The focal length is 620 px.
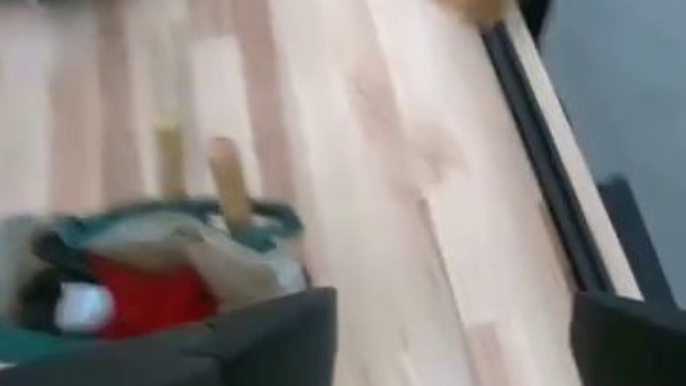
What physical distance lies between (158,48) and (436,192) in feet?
0.976

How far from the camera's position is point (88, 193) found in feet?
1.751

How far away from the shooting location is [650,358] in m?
0.088

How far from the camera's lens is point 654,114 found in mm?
1498

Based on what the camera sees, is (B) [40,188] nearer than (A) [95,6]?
Yes

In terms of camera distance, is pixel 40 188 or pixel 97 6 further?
pixel 97 6

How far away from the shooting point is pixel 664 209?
4.550ft

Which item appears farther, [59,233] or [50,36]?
[50,36]

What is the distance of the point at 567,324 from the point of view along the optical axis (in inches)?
17.70

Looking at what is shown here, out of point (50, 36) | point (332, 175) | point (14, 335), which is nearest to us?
point (14, 335)

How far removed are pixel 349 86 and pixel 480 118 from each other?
12.1 centimetres

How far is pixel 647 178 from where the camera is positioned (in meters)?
1.425

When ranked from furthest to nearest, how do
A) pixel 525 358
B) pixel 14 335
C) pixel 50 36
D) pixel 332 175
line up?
pixel 50 36 > pixel 332 175 > pixel 525 358 > pixel 14 335

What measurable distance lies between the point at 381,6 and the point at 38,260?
38.1cm

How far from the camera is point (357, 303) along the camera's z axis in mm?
472

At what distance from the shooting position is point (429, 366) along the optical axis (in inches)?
17.57

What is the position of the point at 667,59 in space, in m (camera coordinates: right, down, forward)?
(0.862, -0.354, 1.564)

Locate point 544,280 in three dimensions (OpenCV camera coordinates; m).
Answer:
(0.158, 0.069, 0.467)

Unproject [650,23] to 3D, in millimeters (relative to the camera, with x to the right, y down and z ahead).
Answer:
(841, -463, 1618)

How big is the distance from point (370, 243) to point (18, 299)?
0.244m

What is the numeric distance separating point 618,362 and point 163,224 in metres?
0.308

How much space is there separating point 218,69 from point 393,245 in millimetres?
236

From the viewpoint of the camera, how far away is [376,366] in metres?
0.449
